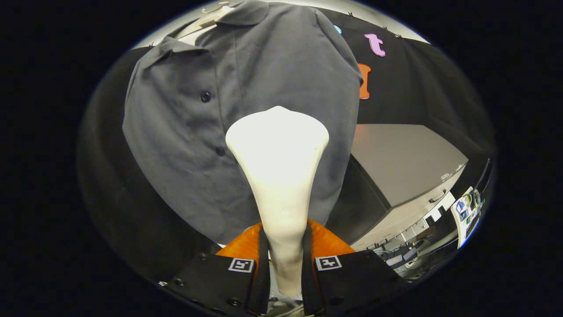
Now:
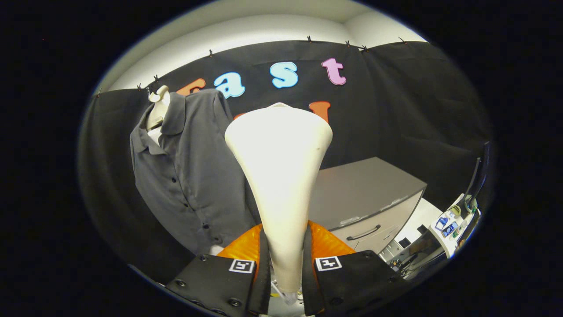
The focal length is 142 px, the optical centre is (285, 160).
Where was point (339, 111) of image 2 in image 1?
[378, 77]
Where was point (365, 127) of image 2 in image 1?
[398, 99]
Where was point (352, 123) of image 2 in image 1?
[388, 91]
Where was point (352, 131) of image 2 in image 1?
[387, 99]
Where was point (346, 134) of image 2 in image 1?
[381, 100]
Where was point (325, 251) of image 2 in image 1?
on the gripper
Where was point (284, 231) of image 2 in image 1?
moved
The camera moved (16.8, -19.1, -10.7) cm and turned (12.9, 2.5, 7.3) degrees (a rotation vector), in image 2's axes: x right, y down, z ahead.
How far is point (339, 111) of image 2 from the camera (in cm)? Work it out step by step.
Same point in image 1: (378, 77)
Lens distortion: too large to triangulate
Estimated depth ≈ 101.4 cm
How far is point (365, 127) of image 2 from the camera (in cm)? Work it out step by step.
Same point in image 1: (398, 99)
Lens distortion: too large to triangulate
Estimated depth ≈ 109.2 cm
